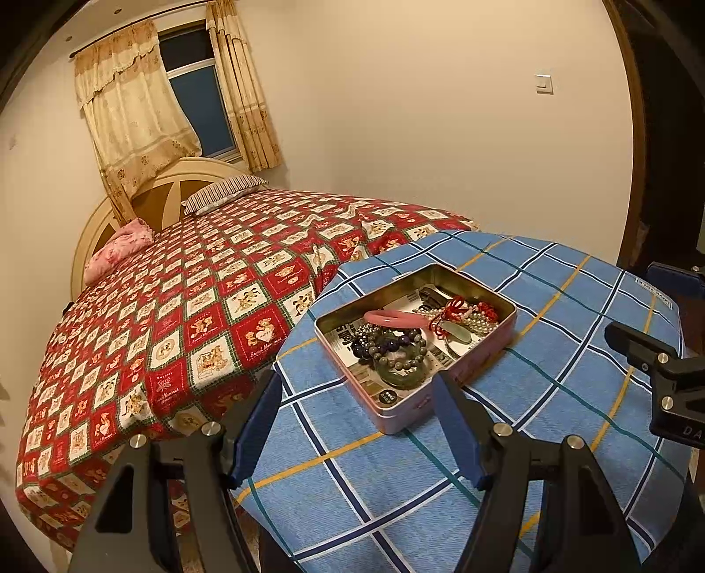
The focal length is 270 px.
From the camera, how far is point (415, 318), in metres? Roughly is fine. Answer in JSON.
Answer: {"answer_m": 0.33}
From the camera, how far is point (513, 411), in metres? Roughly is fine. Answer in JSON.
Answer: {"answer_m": 0.22}
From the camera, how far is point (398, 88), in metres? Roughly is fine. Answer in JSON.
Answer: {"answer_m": 1.28}
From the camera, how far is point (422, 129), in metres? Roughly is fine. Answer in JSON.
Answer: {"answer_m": 1.36}
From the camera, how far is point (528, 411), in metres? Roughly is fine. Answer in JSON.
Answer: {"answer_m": 0.21}
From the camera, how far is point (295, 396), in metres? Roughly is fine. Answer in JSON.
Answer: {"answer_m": 0.28}
